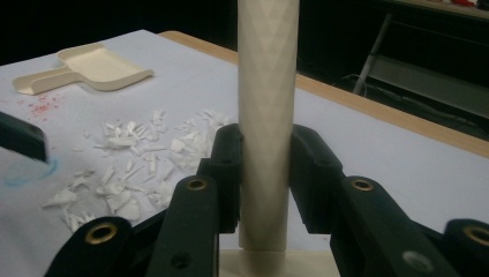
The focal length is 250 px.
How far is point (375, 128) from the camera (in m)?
0.400
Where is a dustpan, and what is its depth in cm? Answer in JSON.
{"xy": [92, 65], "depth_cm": 47.7}
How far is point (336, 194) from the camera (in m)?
0.076
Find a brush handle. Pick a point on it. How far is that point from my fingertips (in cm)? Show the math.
Where the fingertips would meet: pixel (263, 153), depth ≈ 11.2 cm
Brush handle: pixel (268, 115), depth ≈ 9.1 cm
Ahead = object depth - fingertip depth = 9.1 - 11.2 = -2.1 cm
Right of the fingertips ≈ 0.0 cm
Down from the fingertips ≈ -1.5 cm
Straight-line distance = √(ahead² + right² + down²) = √((-2.1)² + 0.0² + (-1.5)²) = 2.6 cm
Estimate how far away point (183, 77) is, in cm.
47.3
